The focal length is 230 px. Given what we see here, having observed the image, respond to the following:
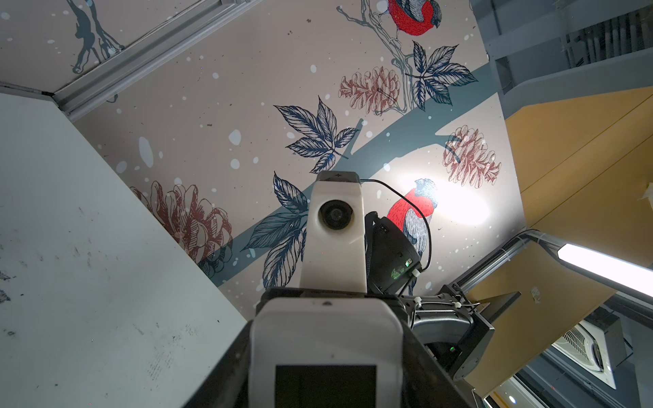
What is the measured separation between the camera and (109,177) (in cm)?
44.7

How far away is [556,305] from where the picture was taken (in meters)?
0.903

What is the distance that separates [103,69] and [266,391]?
66.4 cm

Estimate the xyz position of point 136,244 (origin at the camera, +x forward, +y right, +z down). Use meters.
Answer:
(0.416, -0.342, 0.077)

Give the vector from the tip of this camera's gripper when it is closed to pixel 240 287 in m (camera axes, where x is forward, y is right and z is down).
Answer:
(0.571, -0.244, 0.189)

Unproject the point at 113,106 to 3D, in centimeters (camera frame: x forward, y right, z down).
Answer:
(50.9, -47.2, -19.3)

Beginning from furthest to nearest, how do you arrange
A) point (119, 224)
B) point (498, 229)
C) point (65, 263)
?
point (498, 229) → point (119, 224) → point (65, 263)

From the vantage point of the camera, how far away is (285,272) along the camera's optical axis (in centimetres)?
68.2

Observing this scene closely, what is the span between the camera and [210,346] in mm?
440

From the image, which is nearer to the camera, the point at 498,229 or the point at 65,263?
the point at 65,263

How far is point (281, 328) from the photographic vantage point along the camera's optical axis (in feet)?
0.259

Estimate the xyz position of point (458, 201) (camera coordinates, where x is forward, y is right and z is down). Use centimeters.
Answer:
(74.9, 43.7, 0.6)

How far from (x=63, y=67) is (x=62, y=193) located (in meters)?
0.249

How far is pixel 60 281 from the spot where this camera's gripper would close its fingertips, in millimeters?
372

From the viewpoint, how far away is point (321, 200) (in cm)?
13.4

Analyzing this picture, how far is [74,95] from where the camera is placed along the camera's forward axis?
1.546ft

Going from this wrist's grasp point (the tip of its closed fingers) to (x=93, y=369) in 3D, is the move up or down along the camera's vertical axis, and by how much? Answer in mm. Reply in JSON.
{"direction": "down", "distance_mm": 129}

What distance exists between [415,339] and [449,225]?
78.6 centimetres

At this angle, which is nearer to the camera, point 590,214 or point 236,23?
point 236,23

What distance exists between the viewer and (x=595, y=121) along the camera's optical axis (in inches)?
35.62

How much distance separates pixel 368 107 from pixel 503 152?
482 mm

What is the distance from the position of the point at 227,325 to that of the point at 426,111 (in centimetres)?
72.8

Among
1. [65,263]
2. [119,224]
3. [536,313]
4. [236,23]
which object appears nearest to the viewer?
[65,263]

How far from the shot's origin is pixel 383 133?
0.643 meters

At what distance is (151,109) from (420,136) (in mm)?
690

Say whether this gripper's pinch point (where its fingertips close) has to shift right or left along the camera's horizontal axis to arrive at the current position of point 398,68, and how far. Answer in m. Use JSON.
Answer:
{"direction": "right", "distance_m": 0.196}

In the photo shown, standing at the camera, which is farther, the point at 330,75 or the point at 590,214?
the point at 590,214
